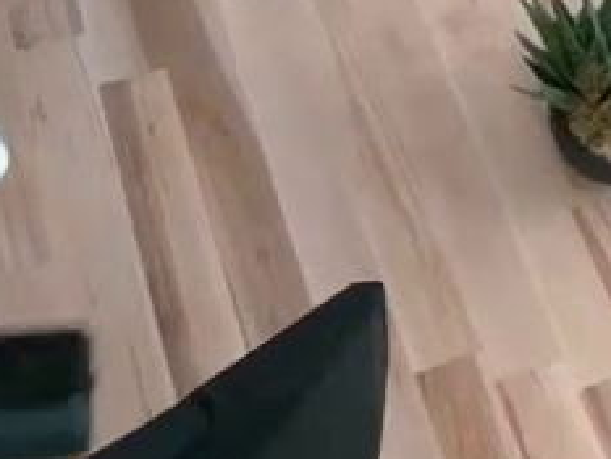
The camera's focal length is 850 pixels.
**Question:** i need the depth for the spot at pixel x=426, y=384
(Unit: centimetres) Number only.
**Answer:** 51.6

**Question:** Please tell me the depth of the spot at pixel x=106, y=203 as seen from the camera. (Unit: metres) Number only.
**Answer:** 0.568

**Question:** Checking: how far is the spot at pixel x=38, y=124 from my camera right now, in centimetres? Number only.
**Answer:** 59.0

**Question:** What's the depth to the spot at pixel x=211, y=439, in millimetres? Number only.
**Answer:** 71

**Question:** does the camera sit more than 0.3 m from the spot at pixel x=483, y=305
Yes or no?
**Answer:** Yes.

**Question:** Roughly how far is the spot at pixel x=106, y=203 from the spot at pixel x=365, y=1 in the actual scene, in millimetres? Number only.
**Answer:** 223

